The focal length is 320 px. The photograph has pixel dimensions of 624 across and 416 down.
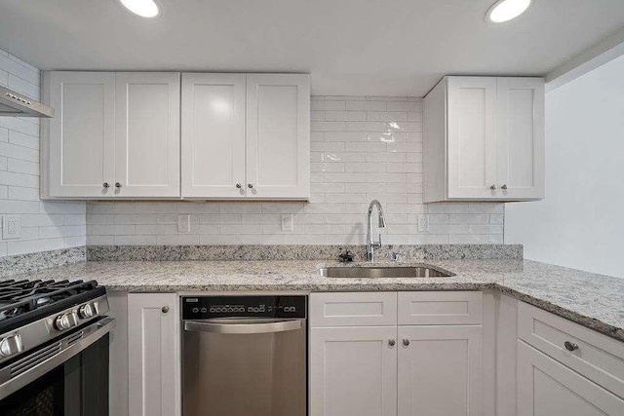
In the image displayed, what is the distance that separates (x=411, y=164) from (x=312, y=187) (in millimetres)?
778

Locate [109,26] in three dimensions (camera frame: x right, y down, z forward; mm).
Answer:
(-977, -876, 1535)

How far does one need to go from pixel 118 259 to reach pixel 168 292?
95 cm

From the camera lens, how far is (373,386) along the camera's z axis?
1643 millimetres

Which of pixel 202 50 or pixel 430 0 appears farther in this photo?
pixel 202 50

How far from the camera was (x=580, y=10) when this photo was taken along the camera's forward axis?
4.58 feet

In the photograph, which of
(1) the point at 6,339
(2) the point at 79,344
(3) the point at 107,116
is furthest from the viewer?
(3) the point at 107,116

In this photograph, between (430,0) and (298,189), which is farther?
(298,189)

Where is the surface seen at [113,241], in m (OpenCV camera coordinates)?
(-1.44, 0.24, 2.30)

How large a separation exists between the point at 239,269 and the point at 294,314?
0.51 m

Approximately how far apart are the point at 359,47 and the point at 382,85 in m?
0.54

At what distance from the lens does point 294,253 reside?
2332 millimetres

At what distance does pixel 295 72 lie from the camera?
201 centimetres

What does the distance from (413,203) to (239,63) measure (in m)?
1.55

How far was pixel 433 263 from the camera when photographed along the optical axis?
221cm

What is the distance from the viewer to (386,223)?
7.89 ft

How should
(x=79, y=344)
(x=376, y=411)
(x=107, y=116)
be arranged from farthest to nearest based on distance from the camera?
(x=107, y=116)
(x=376, y=411)
(x=79, y=344)

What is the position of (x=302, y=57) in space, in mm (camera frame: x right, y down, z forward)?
(-53, -865, 1832)

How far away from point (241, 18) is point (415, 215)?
173 centimetres

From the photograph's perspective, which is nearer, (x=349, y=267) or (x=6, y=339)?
(x=6, y=339)

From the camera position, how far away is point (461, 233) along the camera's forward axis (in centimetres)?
241

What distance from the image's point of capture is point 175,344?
1.60m

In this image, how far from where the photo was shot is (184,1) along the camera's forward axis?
1.36 meters
